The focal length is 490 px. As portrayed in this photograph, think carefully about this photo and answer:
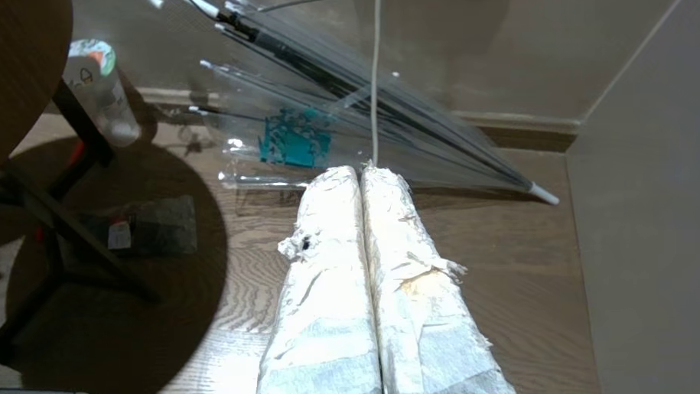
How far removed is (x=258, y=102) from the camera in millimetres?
670

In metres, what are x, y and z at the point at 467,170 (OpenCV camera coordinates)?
(0.182, -0.041, 0.791)

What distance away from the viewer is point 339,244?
9.5cm

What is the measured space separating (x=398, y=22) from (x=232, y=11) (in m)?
0.223

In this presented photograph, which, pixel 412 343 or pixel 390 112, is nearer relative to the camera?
pixel 412 343

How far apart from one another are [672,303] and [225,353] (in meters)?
0.583

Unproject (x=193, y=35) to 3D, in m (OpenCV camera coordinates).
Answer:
(-0.231, -0.236, 0.711)

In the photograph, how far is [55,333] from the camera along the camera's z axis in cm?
70.1

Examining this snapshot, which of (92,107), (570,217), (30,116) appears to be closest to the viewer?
(30,116)

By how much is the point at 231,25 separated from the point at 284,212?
0.322 m

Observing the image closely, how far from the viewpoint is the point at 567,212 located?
2.845ft

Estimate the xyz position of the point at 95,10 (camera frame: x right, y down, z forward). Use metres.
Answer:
(-0.369, -0.270, 0.690)

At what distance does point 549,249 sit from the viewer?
834 millimetres

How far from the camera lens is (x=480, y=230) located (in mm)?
841

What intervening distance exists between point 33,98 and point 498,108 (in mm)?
695

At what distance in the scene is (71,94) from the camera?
71.0 cm

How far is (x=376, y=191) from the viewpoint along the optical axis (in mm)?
110

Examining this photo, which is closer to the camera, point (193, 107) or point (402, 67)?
point (402, 67)

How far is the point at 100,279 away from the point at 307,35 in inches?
18.79

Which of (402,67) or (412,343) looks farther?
(402,67)

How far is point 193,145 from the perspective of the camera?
0.883m

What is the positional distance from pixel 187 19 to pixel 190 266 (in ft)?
1.222

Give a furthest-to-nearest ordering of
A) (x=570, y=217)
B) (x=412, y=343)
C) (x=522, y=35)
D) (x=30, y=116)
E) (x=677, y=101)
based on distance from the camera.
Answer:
(x=570, y=217)
(x=522, y=35)
(x=677, y=101)
(x=30, y=116)
(x=412, y=343)
